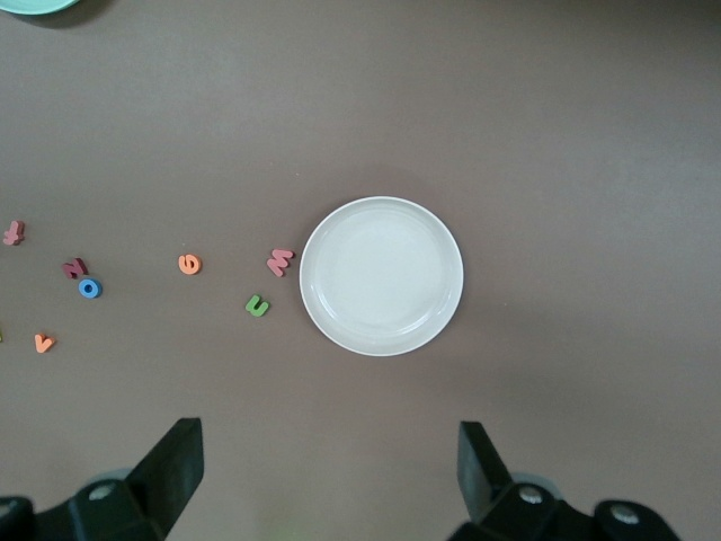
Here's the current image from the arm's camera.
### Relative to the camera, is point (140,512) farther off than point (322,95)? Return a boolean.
false

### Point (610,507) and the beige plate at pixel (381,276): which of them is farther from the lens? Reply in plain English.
Out of point (610,507) and the beige plate at pixel (381,276), the one further from the camera is the beige plate at pixel (381,276).

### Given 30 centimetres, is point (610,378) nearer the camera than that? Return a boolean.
false

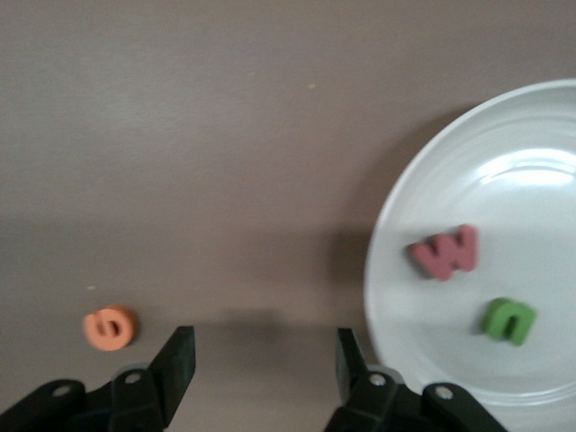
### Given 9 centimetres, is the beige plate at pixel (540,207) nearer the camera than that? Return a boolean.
false

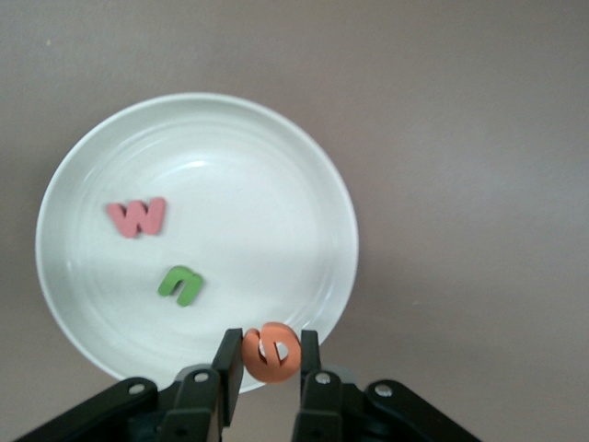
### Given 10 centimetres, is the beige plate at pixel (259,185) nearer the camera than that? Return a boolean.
false

